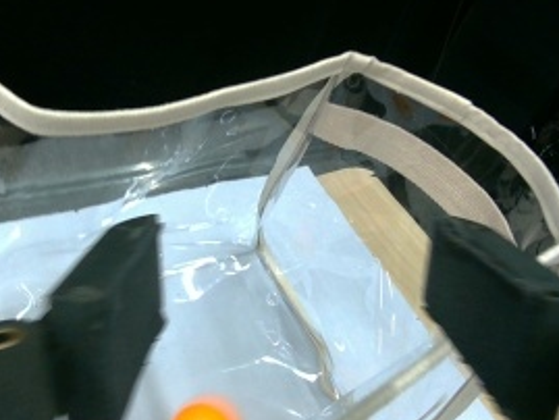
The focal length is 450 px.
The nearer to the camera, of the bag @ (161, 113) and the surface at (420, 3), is the bag @ (161, 113).
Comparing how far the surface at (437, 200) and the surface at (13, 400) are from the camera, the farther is the surface at (437, 200).
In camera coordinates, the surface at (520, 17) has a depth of 47.2 in.
